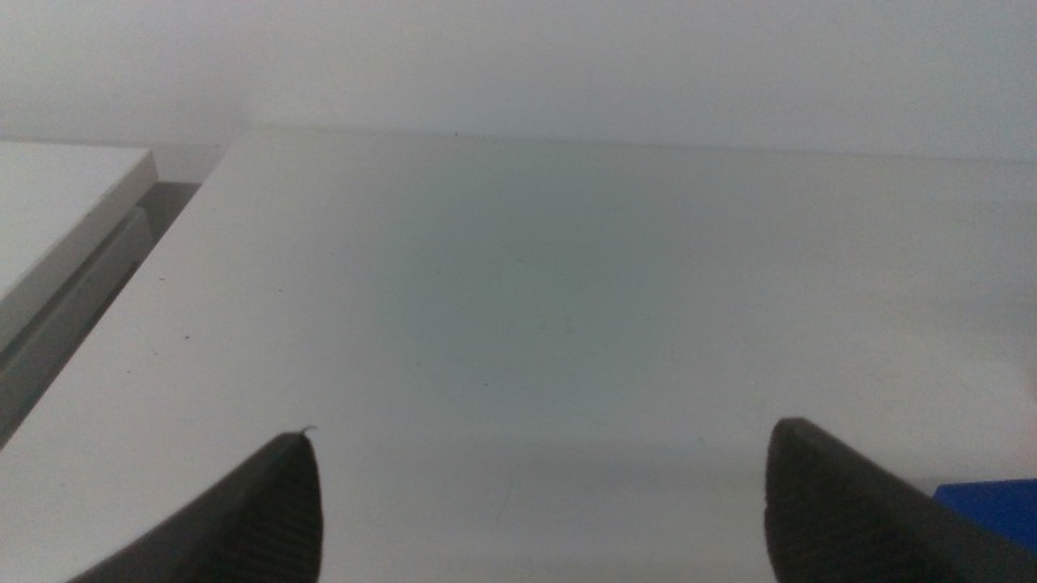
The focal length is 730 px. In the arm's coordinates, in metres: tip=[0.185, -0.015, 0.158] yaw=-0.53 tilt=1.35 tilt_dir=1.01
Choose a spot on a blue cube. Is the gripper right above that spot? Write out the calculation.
Blue cube: at (990, 502)
Where the gripper would land: below the picture
Error right in the picture ~ 0.171 m
Error up in the picture ~ 0.086 m
Picture right, in the arm's axes = (cos(yaw), sin(yaw)) = (cos(-0.53), sin(-0.53)) = (0.863, -0.506)
Picture up, in the arm's axes = (-sin(yaw), cos(yaw)) = (0.506, 0.863)
Move = error right * picture right + error up * picture up = 0.171 * (0.863, -0.506) + 0.086 * (0.506, 0.863) = (0.191, -0.012) m
New position = tip + move = (0.185, -0.015) + (0.191, -0.012) = (0.376, -0.027) m
Distance to move = sqrt(0.191**2 + (-0.012)**2) = 0.191 m
Lined up (within 0.02 m)? 0.191 >= 0.02, so no
